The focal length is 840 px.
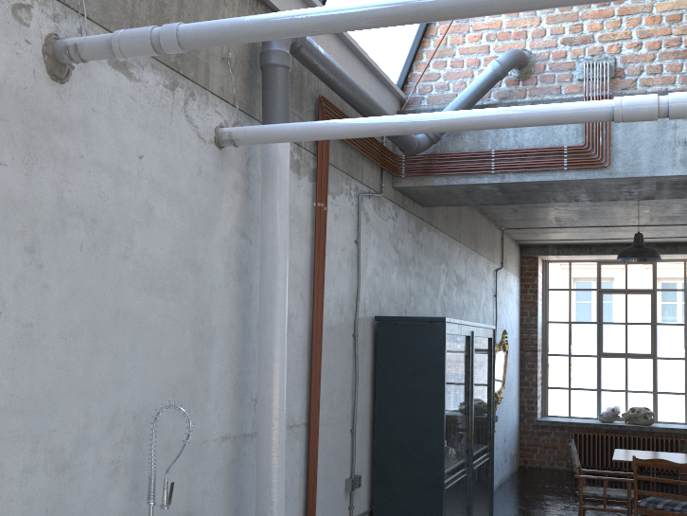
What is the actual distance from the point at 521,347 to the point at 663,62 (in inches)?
347

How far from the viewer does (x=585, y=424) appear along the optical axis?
14.4m

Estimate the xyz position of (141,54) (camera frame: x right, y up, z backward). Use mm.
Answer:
(-706, 710, -2921)

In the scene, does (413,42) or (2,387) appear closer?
(2,387)

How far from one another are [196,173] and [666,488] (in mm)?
11259

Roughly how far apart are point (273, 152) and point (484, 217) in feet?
24.7

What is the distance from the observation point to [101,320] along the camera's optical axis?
3.29m

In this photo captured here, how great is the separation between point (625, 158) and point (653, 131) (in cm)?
29

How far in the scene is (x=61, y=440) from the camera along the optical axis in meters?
3.04

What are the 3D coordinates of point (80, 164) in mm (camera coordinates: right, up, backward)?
(-1003, 358, -3181)

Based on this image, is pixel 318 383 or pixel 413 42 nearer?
pixel 318 383

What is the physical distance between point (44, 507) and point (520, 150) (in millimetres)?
5000

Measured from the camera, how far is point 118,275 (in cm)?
340

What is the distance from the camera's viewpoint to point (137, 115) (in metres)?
3.55

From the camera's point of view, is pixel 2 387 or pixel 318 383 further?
pixel 318 383

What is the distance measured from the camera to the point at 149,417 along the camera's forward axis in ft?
11.8

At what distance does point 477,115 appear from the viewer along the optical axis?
379 cm

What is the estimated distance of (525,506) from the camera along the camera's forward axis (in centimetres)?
1108

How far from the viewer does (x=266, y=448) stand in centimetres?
421

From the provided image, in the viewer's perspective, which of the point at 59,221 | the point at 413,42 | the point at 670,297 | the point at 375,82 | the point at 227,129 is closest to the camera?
the point at 59,221

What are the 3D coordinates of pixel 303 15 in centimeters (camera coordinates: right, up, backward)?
(-13, 77, -270)

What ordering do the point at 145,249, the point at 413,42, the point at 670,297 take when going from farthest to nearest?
the point at 670,297, the point at 413,42, the point at 145,249

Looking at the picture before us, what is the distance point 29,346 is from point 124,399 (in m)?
0.63
